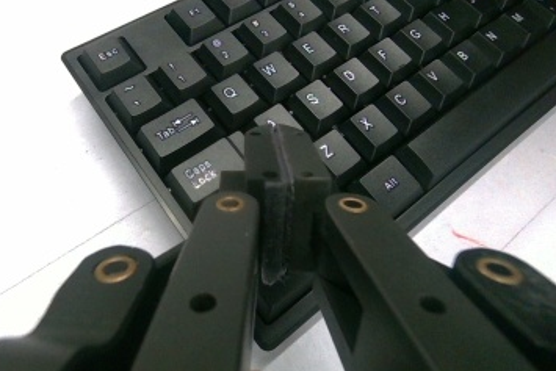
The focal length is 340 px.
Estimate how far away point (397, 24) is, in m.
0.141
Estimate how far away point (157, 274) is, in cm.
6.5
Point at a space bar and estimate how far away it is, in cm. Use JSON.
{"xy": [450, 140], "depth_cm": 12.1}
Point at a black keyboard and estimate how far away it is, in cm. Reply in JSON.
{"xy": [414, 80], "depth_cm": 13.2}
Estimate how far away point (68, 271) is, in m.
0.112
